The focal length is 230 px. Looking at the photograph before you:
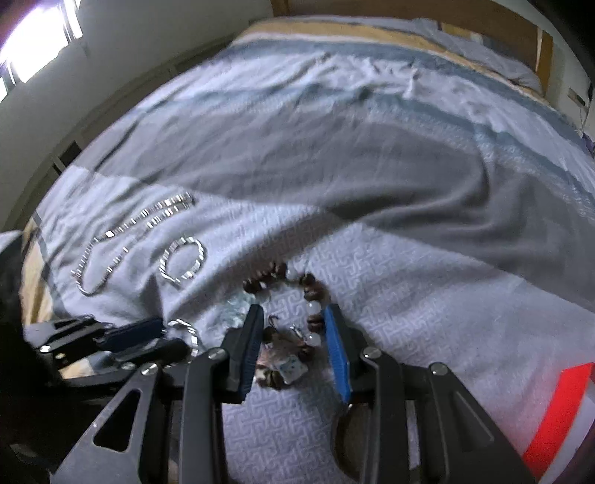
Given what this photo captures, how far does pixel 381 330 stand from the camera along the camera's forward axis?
115 millimetres

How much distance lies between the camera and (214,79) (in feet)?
1.460

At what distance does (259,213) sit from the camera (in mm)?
166

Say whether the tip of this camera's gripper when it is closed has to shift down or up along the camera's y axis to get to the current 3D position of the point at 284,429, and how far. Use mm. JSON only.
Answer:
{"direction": "down", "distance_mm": 58}

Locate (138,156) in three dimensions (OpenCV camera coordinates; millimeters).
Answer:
(-246, -148, 276)

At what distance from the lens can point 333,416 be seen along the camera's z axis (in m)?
0.094

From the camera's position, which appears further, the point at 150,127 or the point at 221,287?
the point at 150,127

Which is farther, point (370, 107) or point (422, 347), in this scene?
point (370, 107)

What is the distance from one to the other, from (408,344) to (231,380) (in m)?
0.094

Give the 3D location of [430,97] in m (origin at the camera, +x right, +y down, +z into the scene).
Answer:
(0.219, -0.248, 0.258)

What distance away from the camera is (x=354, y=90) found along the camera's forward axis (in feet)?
0.896

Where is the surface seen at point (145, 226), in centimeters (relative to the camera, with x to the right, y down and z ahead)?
(-14.5, -2.3, 18.8)

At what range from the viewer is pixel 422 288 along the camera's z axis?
12.1cm

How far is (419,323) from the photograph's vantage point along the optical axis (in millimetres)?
112

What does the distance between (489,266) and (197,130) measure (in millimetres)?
366

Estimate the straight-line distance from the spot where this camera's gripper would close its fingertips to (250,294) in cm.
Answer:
3.0

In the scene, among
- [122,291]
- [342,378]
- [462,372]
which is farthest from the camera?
[122,291]

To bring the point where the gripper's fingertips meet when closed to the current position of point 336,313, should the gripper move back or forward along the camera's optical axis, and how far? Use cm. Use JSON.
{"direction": "back", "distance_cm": 2.0}

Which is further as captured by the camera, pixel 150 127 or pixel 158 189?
pixel 150 127

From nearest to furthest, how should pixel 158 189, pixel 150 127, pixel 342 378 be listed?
pixel 342 378 < pixel 158 189 < pixel 150 127

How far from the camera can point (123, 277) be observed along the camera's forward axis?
0.160 meters

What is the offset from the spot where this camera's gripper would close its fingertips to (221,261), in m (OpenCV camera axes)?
(-0.051, -0.029, 0.020)

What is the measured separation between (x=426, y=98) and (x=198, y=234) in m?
0.373

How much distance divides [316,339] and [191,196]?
0.166m

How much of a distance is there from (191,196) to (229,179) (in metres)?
0.040

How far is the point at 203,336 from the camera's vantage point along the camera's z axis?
0.127 metres

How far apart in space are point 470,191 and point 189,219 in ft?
0.806
